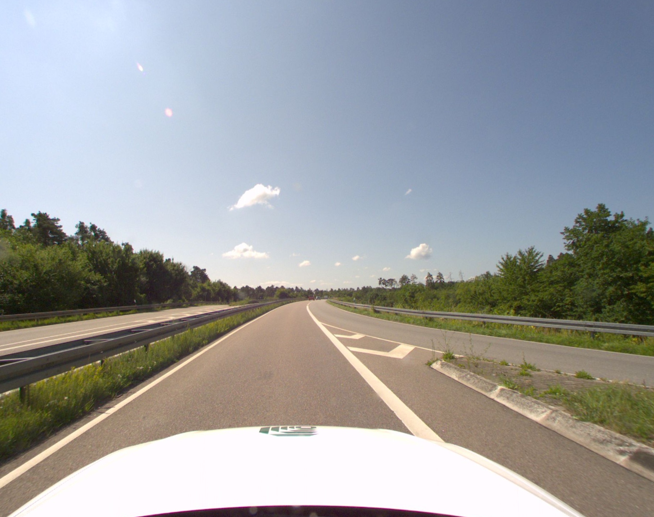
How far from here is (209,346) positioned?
9864 mm

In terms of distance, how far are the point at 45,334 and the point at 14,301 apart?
1351 cm

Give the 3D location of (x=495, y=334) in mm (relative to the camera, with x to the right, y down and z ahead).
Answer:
(6545, 3037, 14706)

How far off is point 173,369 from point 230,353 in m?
2.06

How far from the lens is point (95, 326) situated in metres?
16.5

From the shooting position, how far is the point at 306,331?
14.4m

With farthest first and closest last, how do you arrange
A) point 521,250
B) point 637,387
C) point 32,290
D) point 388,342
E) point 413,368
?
point 521,250, point 32,290, point 388,342, point 413,368, point 637,387

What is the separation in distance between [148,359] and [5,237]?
37.6 m

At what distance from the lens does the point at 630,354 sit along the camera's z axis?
10.4 metres

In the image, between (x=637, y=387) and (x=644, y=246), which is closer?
(x=637, y=387)

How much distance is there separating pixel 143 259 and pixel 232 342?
140 feet

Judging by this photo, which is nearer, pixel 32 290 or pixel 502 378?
pixel 502 378

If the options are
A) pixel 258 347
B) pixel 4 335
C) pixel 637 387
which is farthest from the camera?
pixel 4 335

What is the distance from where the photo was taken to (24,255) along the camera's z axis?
2479 centimetres

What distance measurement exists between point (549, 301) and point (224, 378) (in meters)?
30.5

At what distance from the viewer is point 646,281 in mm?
25293

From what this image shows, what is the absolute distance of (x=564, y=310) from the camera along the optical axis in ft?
94.2

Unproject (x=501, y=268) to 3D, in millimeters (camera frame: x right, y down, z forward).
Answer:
(17653, 1292, 38946)

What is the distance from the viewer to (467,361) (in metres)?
7.29

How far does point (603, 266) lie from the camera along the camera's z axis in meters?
26.6

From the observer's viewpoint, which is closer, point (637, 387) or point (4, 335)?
point (637, 387)

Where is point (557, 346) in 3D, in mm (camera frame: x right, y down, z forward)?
(7078, 2771, 11783)

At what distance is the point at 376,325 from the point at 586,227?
23142mm
